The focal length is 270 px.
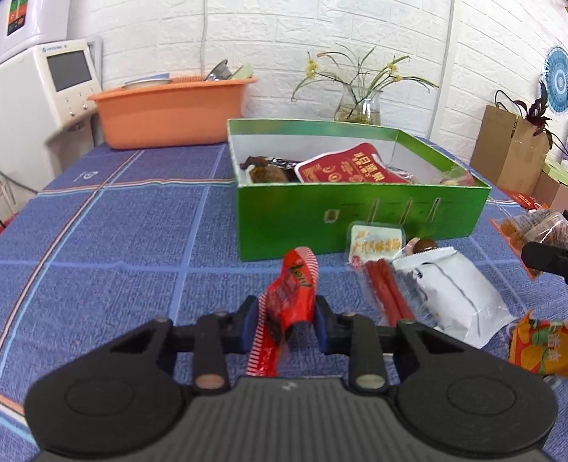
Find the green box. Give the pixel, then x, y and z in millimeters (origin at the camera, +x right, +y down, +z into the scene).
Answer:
[360, 215], at (64, -13, 221)

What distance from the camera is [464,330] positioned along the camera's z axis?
0.504 feet

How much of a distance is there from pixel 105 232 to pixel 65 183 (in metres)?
0.207

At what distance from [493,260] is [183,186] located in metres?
0.389

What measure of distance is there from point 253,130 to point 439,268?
11.37 inches

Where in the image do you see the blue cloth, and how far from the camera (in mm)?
(136, 248), 226 mm

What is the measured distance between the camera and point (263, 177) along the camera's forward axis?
10.40 inches

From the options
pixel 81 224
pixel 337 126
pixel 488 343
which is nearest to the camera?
pixel 488 343

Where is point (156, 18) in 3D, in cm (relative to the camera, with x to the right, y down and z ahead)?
(-32.5, -53.5, 47.4)

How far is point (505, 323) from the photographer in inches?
6.06

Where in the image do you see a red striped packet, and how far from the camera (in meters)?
[292, 296], 0.136 meters

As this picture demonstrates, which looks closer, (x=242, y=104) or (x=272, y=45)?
(x=242, y=104)

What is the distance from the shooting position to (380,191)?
210 mm

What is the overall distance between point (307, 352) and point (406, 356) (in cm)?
9.4

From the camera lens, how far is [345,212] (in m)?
0.216

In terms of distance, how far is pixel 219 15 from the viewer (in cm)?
50.0

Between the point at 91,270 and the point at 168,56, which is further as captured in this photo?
the point at 168,56

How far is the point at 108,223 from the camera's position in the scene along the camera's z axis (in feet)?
0.831

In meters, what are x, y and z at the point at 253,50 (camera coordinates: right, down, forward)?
(-0.078, -0.445, 0.566)

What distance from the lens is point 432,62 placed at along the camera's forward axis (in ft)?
1.927
